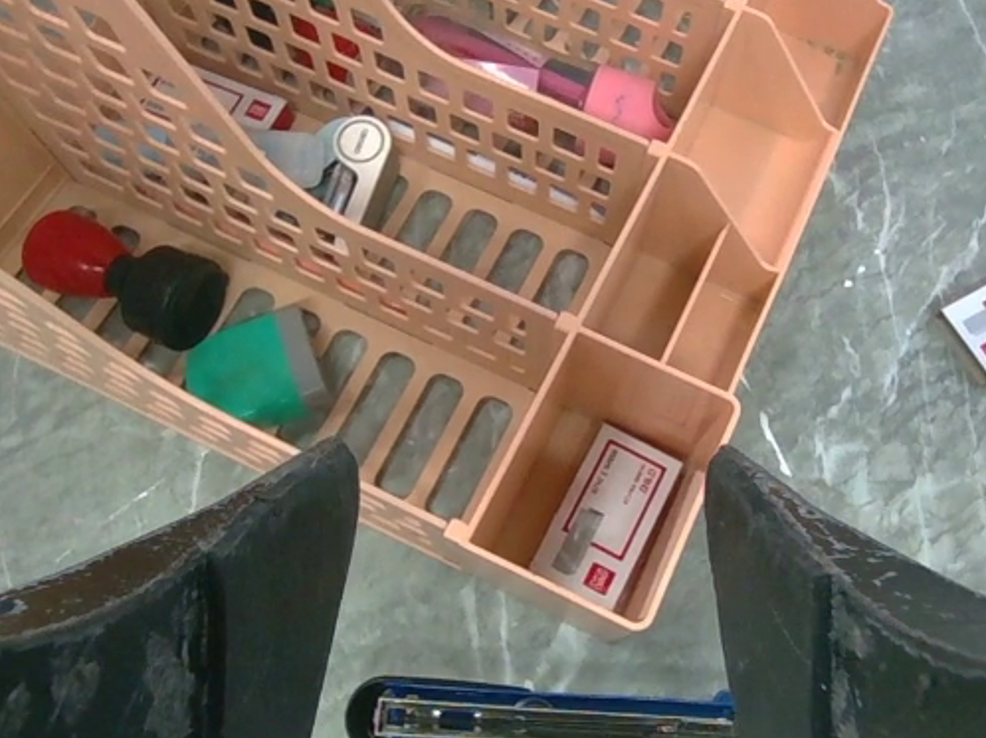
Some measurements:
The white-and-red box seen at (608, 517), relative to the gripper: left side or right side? Going by the photo, right.
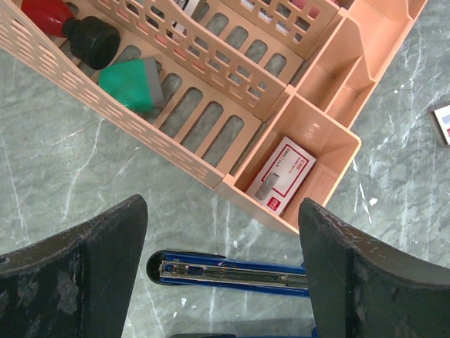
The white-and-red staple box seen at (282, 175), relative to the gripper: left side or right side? Going by the photo, right.
